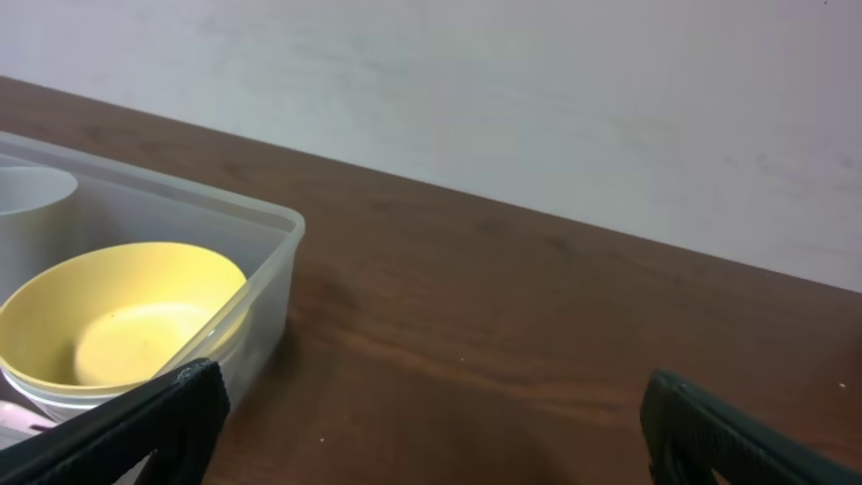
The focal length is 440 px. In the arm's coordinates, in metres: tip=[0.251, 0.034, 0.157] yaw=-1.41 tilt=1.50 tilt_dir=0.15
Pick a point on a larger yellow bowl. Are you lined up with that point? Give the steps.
Larger yellow bowl: pixel (128, 317)
Spot straight below the gripper: below the picture
Offset right in the picture ≈ -0.167 m
Offset up in the picture ≈ 0.140 m
Picture right, in the arm's axes = (cos(yaw), sin(yaw)) = (cos(-1.41), sin(-1.41)) = (0.160, -0.987)
Picture up, in the arm's axes = (-sin(yaw), cos(yaw)) = (0.987, 0.160)
Move = offset right · picture right + offset up · picture up = -0.167 · (0.160, -0.987) + 0.140 · (0.987, 0.160) = (0.111, 0.187) m
Target = tip + move = (0.251, 0.034) + (0.111, 0.187) = (0.362, 0.221) m
Distance to move = √(0.111² + 0.187²) = 0.217 m
Lined up (within 0.02 m)? 0.217 ≥ 0.02, so no
